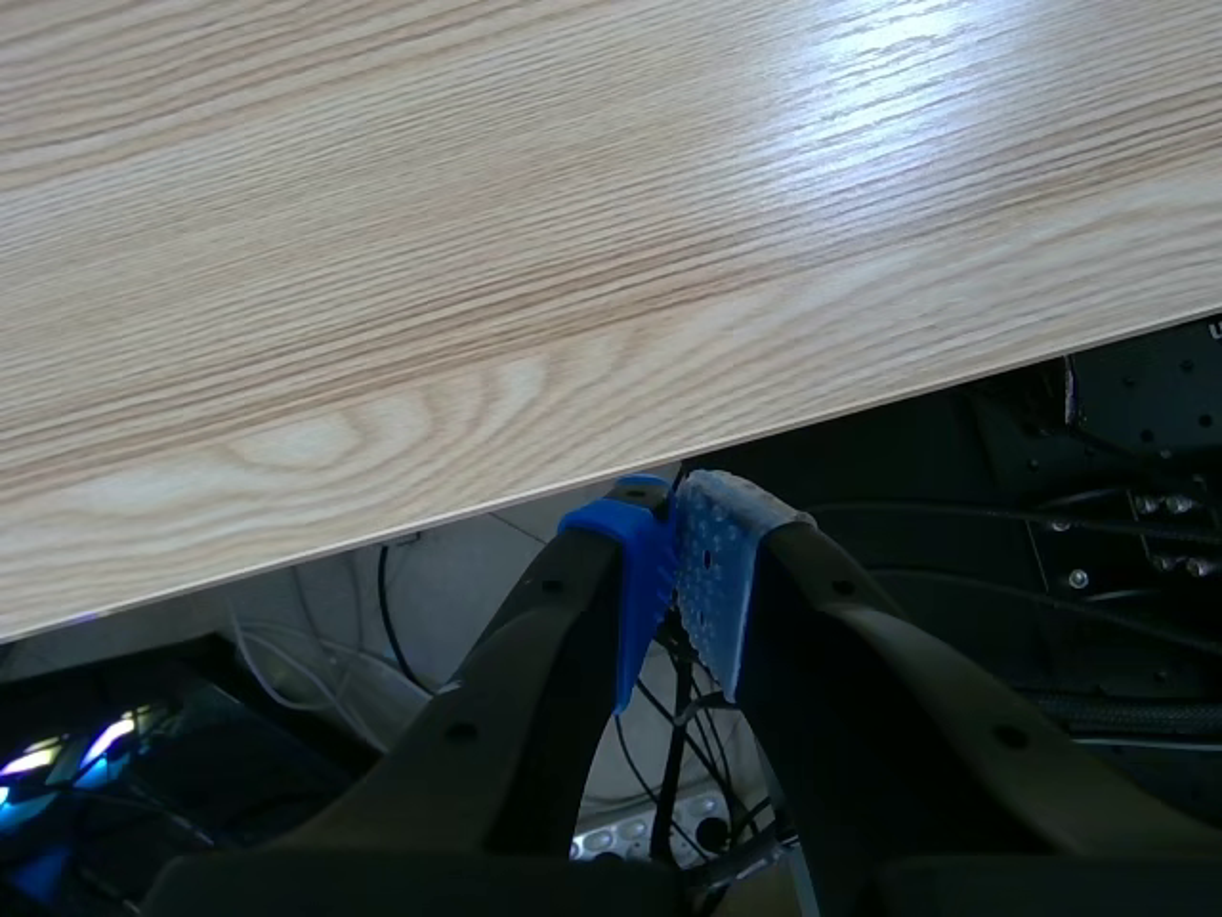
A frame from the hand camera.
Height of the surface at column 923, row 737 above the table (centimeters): 11.9
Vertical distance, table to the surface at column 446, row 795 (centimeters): 13.1
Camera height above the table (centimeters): 19.0
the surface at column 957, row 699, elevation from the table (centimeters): 11.9
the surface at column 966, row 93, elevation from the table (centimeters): 0.0
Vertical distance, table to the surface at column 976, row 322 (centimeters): 0.0
